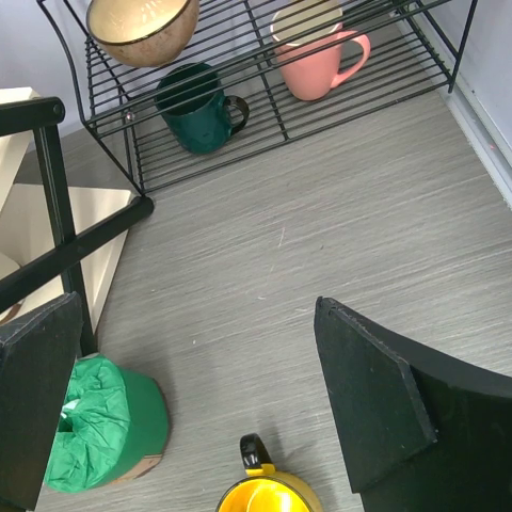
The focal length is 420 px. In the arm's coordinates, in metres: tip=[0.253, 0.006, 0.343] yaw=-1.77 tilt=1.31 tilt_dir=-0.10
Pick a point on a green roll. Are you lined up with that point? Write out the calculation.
Green roll: at (113, 426)
Where the gripper would land, going straight down: (309, 396)
Gap right in the picture ≈ -0.162 m
Gap up in the picture ≈ -0.032 m
Picture right, in the arm's axes = (cos(yaw), sin(yaw)) = (cos(-1.77), sin(-1.77)) = (-0.198, -0.980)
Picture up, in the arm's axes = (-sin(yaw), cos(yaw)) = (0.980, -0.198)
Move = gap right × picture right + gap up × picture up = -0.162 × (-0.198, -0.980) + (-0.032) × (0.980, -0.198) = (0.001, 0.165) m
New position = tip + move = (0.253, 0.006) + (0.001, 0.165) = (0.254, 0.171) m
Length of the move = √(0.001² + 0.165²) = 0.165 m
Lined up (within 0.02 m)? 0.165 ≥ 0.02, so no
